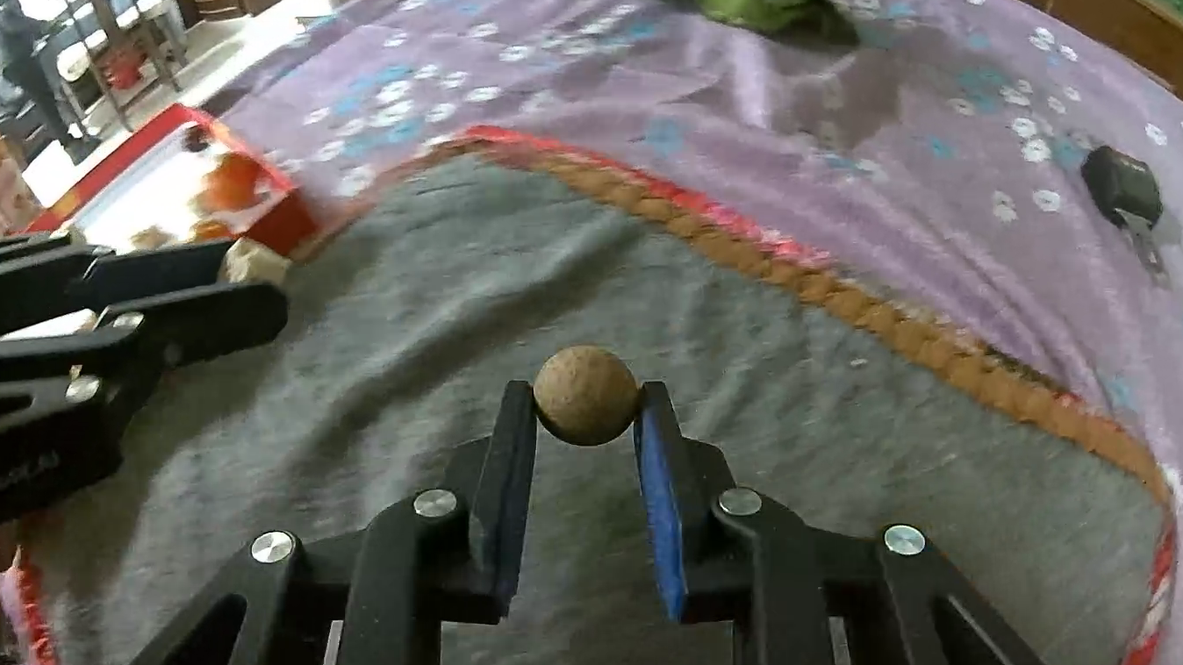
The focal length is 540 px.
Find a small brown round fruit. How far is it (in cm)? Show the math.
Location: (586, 389)
Opposite edges: (548, 359), (621, 432)
Size in pixels = √((621 - 548)² + (432 - 359)²) = 103 px
Actual size ≈ 2.2 cm
Distance = focal length × actual size / size in pixels = 540 × 2.2 / 103 = 11.5 cm
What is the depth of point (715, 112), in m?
0.244
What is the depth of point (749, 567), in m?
0.066
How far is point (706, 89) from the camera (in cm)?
28.3
